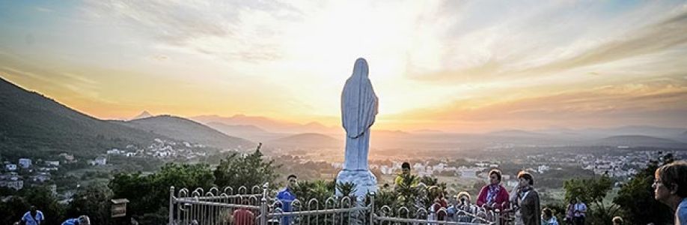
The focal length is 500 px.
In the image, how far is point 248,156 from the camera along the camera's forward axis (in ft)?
47.9

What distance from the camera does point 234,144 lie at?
2486 cm

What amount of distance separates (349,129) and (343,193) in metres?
1.66

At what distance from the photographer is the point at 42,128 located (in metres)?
18.9

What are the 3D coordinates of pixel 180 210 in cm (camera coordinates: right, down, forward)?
(-268, 161, 832)

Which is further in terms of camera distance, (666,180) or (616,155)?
(616,155)

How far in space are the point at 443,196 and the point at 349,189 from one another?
6.19 ft

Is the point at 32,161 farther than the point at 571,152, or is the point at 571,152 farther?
the point at 571,152

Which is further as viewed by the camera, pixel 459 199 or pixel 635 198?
pixel 635 198

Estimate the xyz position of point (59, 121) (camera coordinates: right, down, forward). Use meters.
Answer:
(-10.85, 0.33, 19.28)

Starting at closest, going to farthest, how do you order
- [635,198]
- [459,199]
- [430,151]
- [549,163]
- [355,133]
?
1. [459,199]
2. [355,133]
3. [635,198]
4. [549,163]
5. [430,151]

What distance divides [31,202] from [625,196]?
1588 cm

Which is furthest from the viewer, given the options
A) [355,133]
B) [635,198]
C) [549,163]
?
[549,163]

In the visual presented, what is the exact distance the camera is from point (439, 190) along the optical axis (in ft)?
34.2

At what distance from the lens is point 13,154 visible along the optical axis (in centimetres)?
1672

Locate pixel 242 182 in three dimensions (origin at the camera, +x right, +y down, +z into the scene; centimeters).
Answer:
(-284, 196, 1415)

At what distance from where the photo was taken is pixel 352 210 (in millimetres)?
7629

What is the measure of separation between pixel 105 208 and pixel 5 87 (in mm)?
8312

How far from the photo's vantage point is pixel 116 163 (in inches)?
747

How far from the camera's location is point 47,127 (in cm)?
1903

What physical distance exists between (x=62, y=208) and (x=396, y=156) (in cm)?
1080

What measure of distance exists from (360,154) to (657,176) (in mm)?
8246

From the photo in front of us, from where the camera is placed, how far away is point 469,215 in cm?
774
